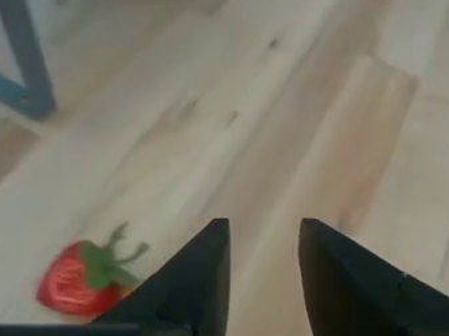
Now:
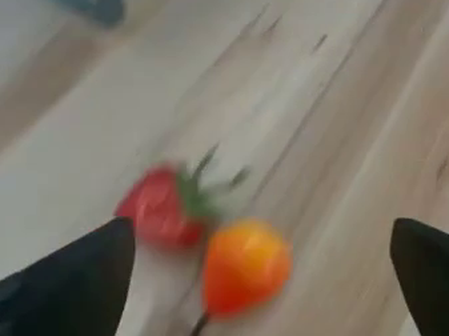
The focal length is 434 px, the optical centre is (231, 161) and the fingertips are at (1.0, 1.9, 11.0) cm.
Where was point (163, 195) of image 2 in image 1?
[77, 268]
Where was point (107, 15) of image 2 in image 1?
[38, 110]
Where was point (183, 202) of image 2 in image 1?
[97, 272]
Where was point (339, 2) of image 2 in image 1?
[251, 81]
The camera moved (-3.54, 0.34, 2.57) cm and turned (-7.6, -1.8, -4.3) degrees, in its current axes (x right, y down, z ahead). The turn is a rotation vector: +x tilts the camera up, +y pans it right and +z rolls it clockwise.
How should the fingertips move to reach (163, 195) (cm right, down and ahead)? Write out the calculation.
Same point in image 1: (77, 268)
Lens distortion: small
Without the rotation = (77, 268) rotated by (7.6, 1.8, 4.3) degrees = (90, 197)
Shift in x = 90 - 163 = -73 px
Pixels from centre = 90 - 231 = -141 px
Depth = (focal length * move right - pixels from centre * move ahead) / shift = (434 * (-3.54) - (-141) * 2.57) / (-73) = (-1536.36 - (-362.37)) / (-73) = -1173.99 / (-73) = 16.1 cm
Right of the camera = (x - centre x) * depth / focal length = (163 - 231) * 16.1 / 434 = -2.5 cm
Down from the camera = (y - centre y) * depth / focal length = (195 - 161) * 16.1 / 434 = 1.3 cm
From the fingertips = (right, down, depth) - fingertips = (-2.5, 1.3, 16.1) - (1.0, 1.9, 11.0) = (-3.5, -0.6, 5.1) cm
Between the fingers? no
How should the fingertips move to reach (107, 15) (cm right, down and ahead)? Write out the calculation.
Same point in image 1: (38, 110)
Lens distortion: small
Without the rotation = (38, 110) rotated by (7.6, 1.8, 4.3) degrees = (56, 37)
Shift in x = 56 - 107 = -51 px
Pixels from centre = 56 - 231 = -175 px
Depth = (focal length * move right - pixels from centre * move ahead) / shift = (434 * (-3.54) - (-175) * 2.57) / (-51) = (-1536.36 - (-449.75)) / (-51) = -1086.61 / (-51) = 21.3 cm
Right of the camera = (x - centre x) * depth / focal length = (107 - 231) * 21.3 / 434 = -6.1 cm
Down from the camera = (y - centre y) * depth / focal length = (15 - 161) * 21.3 / 434 = -7.2 cm
From the fingertips = (right, down, depth) - fingertips = (-6.1, -7.2, 21.3) - (1.0, 1.9, 11.0) = (-7.1, -9.1, 10.3) cm
Between the fingers? no
